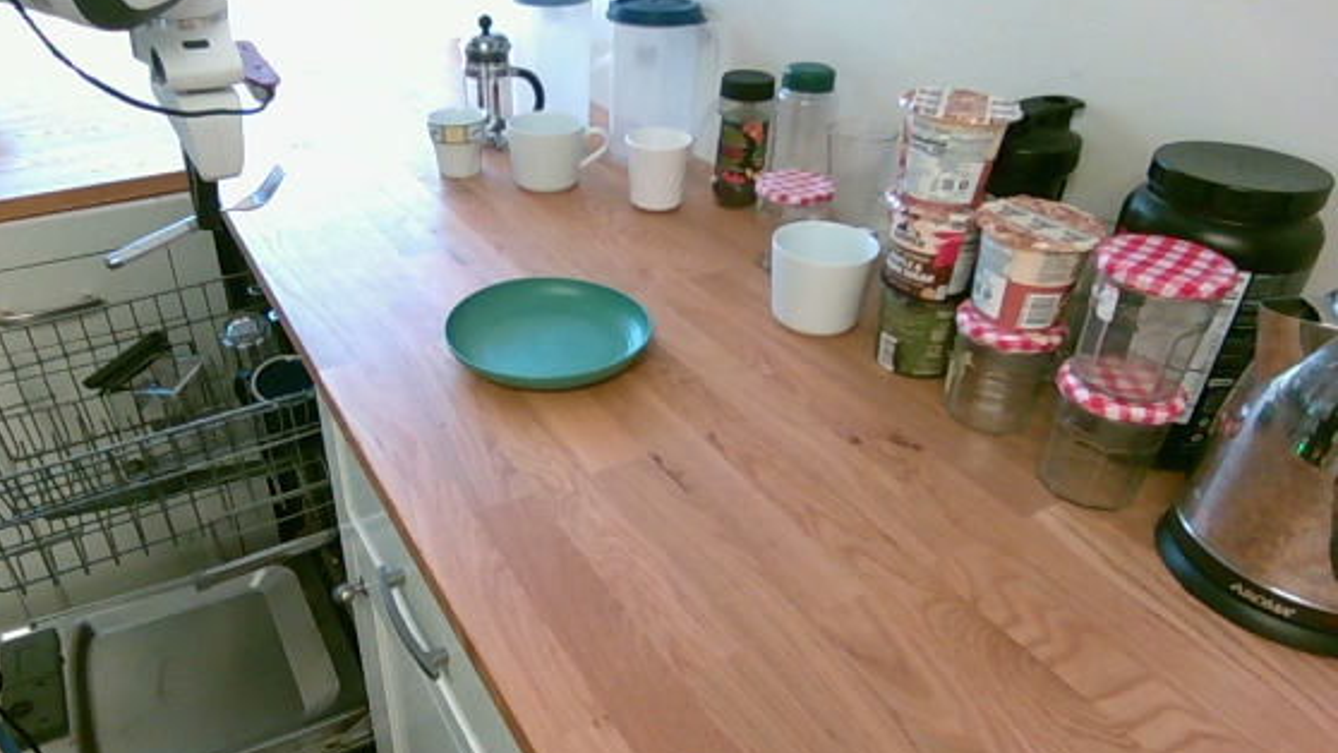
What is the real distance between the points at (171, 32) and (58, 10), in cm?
10.1
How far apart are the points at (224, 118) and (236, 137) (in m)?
0.019
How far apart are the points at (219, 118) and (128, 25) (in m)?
0.102
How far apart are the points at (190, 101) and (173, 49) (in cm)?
4.5
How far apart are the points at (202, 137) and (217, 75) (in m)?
0.054
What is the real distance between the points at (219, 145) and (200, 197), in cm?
12.5
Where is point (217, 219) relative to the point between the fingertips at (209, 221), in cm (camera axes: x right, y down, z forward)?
1.0, -0.1, -0.8
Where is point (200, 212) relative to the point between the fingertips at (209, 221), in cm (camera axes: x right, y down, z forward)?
0.0, -0.5, -2.4
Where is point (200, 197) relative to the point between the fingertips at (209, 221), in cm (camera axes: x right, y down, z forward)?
0.5, -1.7, -3.6
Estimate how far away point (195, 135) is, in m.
0.785
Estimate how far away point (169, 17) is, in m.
0.771
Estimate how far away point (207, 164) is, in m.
0.802
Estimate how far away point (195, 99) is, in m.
0.780
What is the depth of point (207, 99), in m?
0.784
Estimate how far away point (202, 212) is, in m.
0.920
